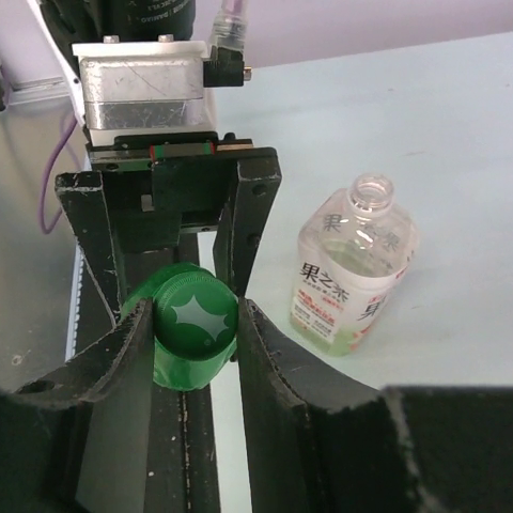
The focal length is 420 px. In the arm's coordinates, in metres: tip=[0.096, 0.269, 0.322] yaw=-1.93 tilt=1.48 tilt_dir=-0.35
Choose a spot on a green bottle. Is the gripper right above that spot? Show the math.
Green bottle: pixel (193, 305)
Going straight down, the gripper lands at: (196, 306)
Error right in the picture: about 0.000 m
Error up in the picture: about -0.003 m
Picture right, in the arm's axes = (cos(yaw), sin(yaw)) = (cos(-1.93), sin(-1.93)) = (-0.352, -0.936)
Picture up, in the arm's axes = (-sin(yaw), cos(yaw)) = (0.936, -0.352)
Move = error right * picture right + error up * picture up = 0.000 * (-0.352, -0.936) + (-0.003) * (0.936, -0.352) = (-0.003, 0.001) m
Goal = tip + move = (0.096, 0.269) + (-0.003, 0.001) = (0.093, 0.270) m
Distance to move = sqrt((-0.003)^2 + 0.001^2) = 0.003 m
Lined up (within 0.02 m)? 0.003 < 0.02, so yes
